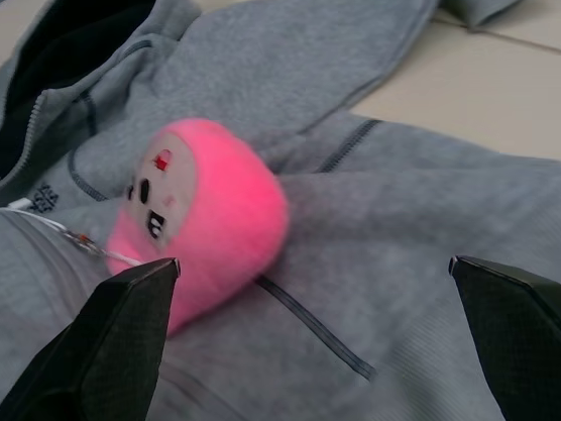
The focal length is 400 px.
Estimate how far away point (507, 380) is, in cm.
7.8
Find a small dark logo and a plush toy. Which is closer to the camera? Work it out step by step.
Small dark logo: at (47, 197), depth ≈ 24.8 cm
Plush toy: at (205, 205), depth ≈ 14.3 cm
Depths: 14.3 < 24.8
Answer: plush toy
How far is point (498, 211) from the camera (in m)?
0.15
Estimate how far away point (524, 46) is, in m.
0.23
